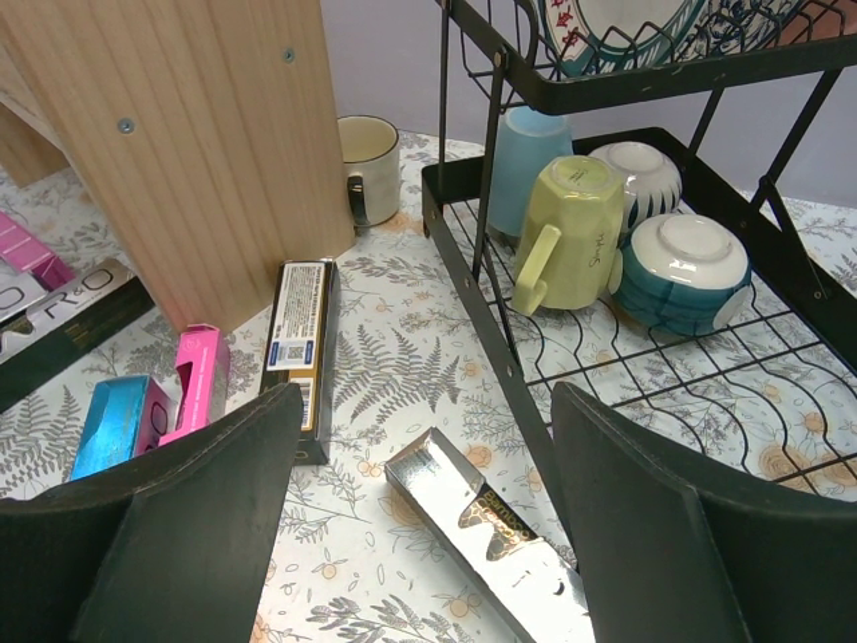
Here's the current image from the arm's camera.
Query: Which side of the fingers is the white mug at x=370, y=139 on, and how far over (m)? Round it. Digits only. Count right as positive.
Result: -0.06
Query: How far is the silver carton at x=533, y=588 from where the picture was taken (m)? Round it. Digits only.
Result: 0.30
Query: What is the current distance between the fingertips and the yellow-green mug at x=567, y=253 (m)? Round it. Digits only.
Result: 0.30
Query: Would you say the silver carton at x=533, y=588 is left or right of the gripper?
Result: right
